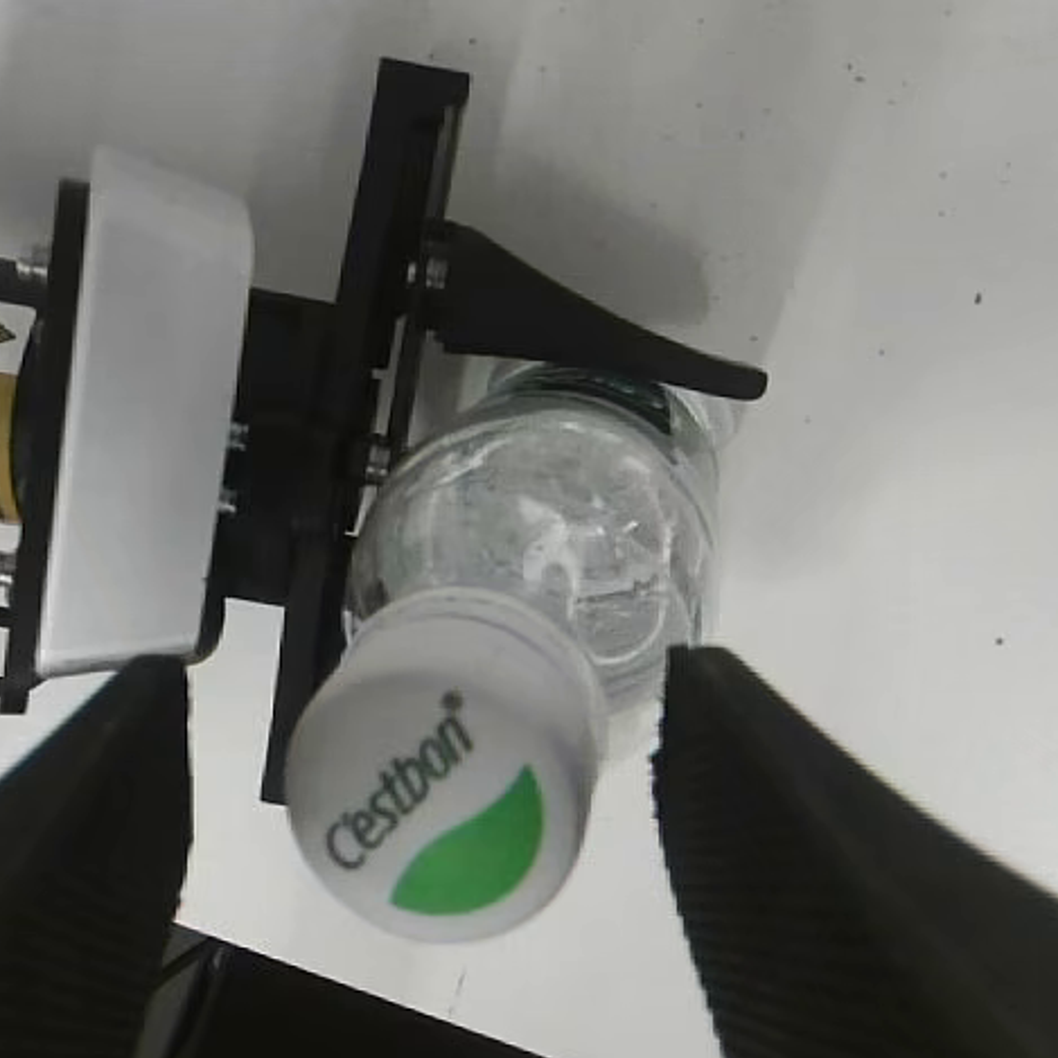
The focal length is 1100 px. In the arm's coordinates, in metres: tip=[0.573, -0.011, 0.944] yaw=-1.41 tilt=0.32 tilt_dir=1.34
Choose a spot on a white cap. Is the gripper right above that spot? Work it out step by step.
White cap: pixel (445, 754)
Spot straight below the gripper: (428, 732)
Offset right in the picture ≈ 0.005 m
Offset up in the picture ≈ 0.005 m
Picture right, in the arm's axes = (cos(yaw), sin(yaw)) = (cos(-1.41), sin(-1.41)) = (0.160, -0.987)
Picture up, in the arm's axes = (-sin(yaw), cos(yaw)) = (0.987, 0.160)
Move = offset right * picture right + offset up * picture up = 0.005 * (0.160, -0.987) + 0.005 * (0.987, 0.160) = (0.006, -0.004) m
New position = tip + move = (0.573, -0.011) + (0.006, -0.004) = (0.579, -0.015) m
Distance to move = sqrt(0.006^2 + (-0.004)^2) = 0.007 m
Lined up (within 0.02 m)? 0.007 < 0.02, so yes
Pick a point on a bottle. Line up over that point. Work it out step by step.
Bottle: pixel (535, 551)
Spot straight below the gripper: (428, 732)
Offset right in the picture ≈ 0.005 m
Offset up in the picture ≈ 0.009 m
Picture right, in the arm's axes = (cos(yaw), sin(yaw)) = (cos(-1.41), sin(-1.41)) = (0.160, -0.987)
Picture up, in the arm's axes = (-sin(yaw), cos(yaw)) = (0.987, 0.160)
Move = offset right * picture right + offset up * picture up = 0.005 * (0.160, -0.987) + 0.009 * (0.987, 0.160) = (0.010, -0.003) m
New position = tip + move = (0.573, -0.011) + (0.010, -0.003) = (0.583, -0.014) m
Distance to move = sqrt(0.010^2 + (-0.003)^2) = 0.010 m
Already lined up (within 0.02 m)? 0.010 < 0.02, so yes
